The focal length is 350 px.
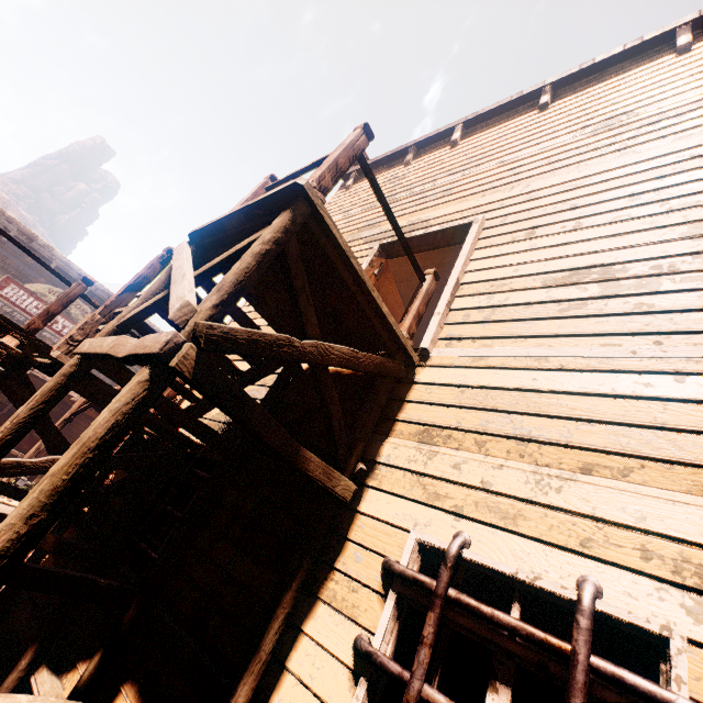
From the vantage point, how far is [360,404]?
11.9ft

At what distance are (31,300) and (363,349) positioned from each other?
20100mm

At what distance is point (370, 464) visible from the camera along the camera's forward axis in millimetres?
3090

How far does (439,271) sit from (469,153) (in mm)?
2324

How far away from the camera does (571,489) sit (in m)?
2.17

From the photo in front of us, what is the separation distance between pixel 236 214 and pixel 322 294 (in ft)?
3.18

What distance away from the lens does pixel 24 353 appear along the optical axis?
10.9 ft

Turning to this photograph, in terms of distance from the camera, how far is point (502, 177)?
5.25 metres

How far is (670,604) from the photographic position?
65.7 inches

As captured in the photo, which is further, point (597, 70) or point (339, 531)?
point (597, 70)

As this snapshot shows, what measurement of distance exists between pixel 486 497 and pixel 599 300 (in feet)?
6.39

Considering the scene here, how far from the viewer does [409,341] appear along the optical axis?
3500 mm

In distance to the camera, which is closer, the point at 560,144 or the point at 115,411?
the point at 115,411

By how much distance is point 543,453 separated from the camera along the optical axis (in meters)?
2.42

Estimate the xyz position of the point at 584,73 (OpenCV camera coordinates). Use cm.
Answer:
(395, -471, 594)

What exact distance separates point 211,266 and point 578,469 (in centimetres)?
285

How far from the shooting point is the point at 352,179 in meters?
9.16

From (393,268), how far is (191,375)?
7.14 meters

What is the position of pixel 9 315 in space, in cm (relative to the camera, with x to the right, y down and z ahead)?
(-1557, -162, 1599)

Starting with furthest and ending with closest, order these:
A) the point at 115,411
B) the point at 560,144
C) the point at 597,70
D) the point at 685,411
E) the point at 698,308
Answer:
the point at 597,70
the point at 560,144
the point at 698,308
the point at 685,411
the point at 115,411

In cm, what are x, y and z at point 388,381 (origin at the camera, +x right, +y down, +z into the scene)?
(34, 28, 322)

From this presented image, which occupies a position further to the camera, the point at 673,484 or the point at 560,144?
the point at 560,144

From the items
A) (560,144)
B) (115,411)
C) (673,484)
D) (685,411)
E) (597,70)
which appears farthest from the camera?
(597,70)
